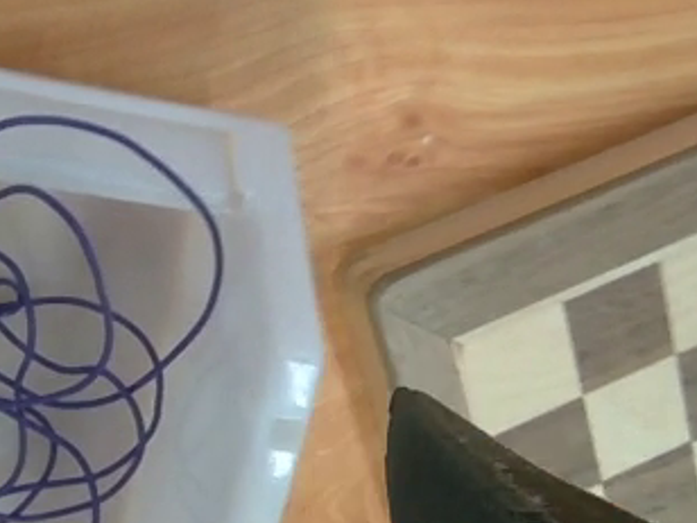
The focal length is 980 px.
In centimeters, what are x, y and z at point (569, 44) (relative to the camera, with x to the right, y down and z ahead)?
(6.0, -6.0, 28.9)

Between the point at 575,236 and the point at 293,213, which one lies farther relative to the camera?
the point at 575,236

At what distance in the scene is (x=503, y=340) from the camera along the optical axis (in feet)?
0.906

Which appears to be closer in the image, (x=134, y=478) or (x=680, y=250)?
(x=134, y=478)

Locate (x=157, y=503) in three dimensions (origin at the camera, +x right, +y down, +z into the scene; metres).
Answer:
(-0.048, 0.061, 0.242)

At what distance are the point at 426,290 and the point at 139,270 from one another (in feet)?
0.248

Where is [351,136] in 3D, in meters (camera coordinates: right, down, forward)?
(0.000, -0.034, 0.271)

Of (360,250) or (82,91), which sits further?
(360,250)

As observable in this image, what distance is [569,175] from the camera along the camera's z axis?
11.45 inches

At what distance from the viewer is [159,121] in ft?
0.686

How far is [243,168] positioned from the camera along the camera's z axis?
215 millimetres

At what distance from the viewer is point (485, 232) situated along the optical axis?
0.883 feet

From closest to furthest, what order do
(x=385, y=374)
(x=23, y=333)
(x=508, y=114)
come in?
1. (x=23, y=333)
2. (x=385, y=374)
3. (x=508, y=114)

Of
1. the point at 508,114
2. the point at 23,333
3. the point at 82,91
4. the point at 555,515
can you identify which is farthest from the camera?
the point at 508,114

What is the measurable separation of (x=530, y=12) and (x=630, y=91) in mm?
41

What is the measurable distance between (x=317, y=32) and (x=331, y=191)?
4.2cm

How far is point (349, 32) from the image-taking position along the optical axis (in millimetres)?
263

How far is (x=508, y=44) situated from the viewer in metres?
0.282

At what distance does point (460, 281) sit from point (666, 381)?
7.6 centimetres

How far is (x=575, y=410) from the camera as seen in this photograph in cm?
29.1

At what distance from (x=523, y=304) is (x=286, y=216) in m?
0.089

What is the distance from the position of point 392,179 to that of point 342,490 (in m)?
0.094

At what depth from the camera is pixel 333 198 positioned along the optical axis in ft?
0.896
